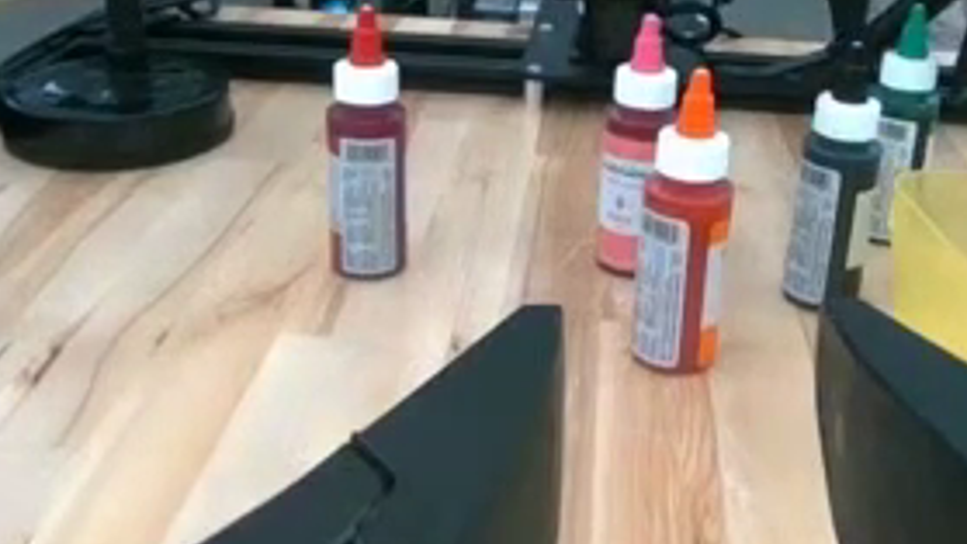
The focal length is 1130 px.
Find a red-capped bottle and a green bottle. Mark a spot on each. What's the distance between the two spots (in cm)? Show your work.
Red-capped bottle: at (362, 116), depth ≈ 48.0 cm
Green bottle: at (909, 98), depth ≈ 54.8 cm
Offset across the image ≈ 25.3 cm
Depth offset = 54.8 - 48.0 = 6.8 cm
Total distance = √(offset across the image² + depth offset²) = √(25.3² + 6.8²) = 26.2 cm
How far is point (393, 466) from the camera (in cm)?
7.2
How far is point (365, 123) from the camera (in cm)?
48.1
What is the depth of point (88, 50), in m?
0.702
